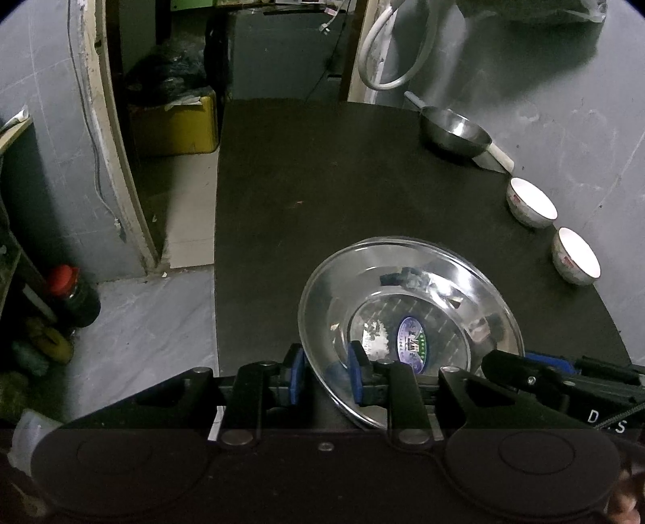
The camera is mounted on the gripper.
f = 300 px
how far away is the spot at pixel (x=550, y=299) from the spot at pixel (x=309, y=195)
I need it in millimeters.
311 millimeters
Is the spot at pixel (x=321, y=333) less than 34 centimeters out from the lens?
Yes
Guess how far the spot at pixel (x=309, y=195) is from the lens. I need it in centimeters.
32.1 centimeters
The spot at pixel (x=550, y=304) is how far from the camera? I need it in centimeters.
28.3 centimeters
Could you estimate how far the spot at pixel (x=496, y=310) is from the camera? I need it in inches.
8.4 inches
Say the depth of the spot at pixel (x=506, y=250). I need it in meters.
0.324 meters
